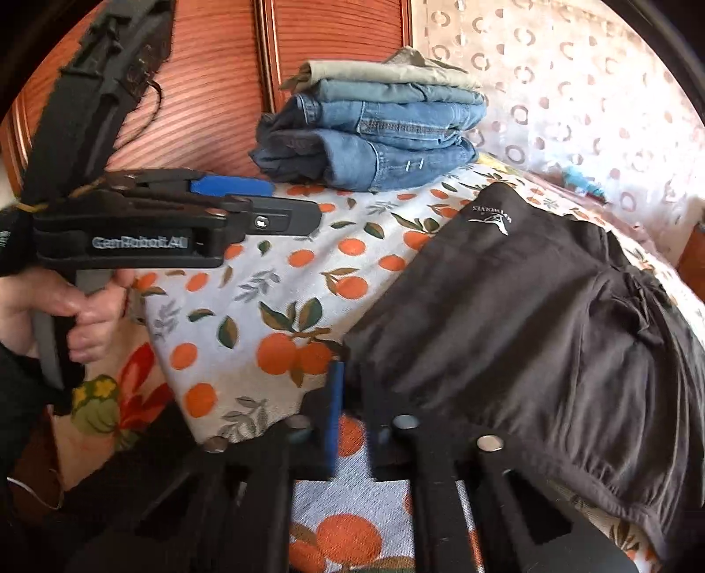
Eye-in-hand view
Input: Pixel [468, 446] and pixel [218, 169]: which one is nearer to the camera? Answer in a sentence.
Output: The nearer to the camera, of pixel [468, 446] and pixel [218, 169], is pixel [468, 446].
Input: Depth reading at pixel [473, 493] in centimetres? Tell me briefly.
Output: The image puts pixel [473, 493] at a depth of 5.5 cm.
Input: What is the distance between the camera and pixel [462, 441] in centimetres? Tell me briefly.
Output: The distance between the lens and pixel [462, 441] is 6.8 cm.
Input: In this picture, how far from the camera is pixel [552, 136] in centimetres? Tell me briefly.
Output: Pixel [552, 136] sits 115.0 cm from the camera.
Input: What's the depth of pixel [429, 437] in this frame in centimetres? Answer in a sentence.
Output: Relative to the camera, pixel [429, 437] sits at a depth of 6.9 cm.
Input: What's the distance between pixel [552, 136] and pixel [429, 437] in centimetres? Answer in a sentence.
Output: The segment joining pixel [552, 136] and pixel [429, 437] has a length of 200.3 cm.
